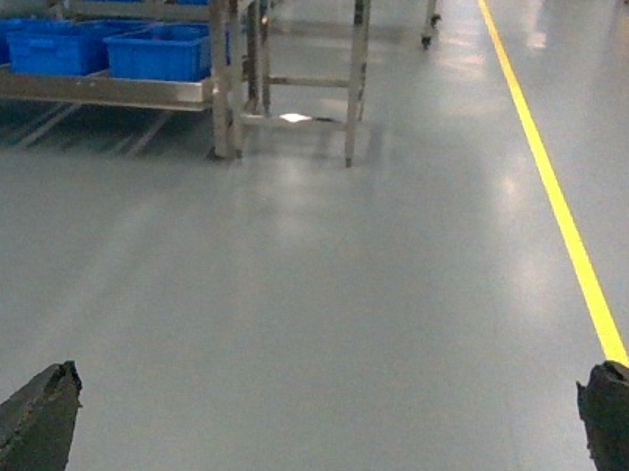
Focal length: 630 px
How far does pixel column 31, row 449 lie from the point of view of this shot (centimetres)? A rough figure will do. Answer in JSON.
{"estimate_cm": 8}

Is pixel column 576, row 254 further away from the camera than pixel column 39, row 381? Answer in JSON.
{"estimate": true}

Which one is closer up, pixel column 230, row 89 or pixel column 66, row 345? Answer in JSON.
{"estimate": "pixel column 66, row 345"}

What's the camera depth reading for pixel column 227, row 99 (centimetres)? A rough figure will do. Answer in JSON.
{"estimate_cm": 255}

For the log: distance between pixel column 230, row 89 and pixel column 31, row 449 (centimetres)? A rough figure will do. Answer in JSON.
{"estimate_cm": 256}

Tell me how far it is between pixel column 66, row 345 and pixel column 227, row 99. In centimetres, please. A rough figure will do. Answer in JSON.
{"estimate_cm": 131}

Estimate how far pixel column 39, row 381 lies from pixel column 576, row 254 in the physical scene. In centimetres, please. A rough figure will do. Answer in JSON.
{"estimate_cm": 218}

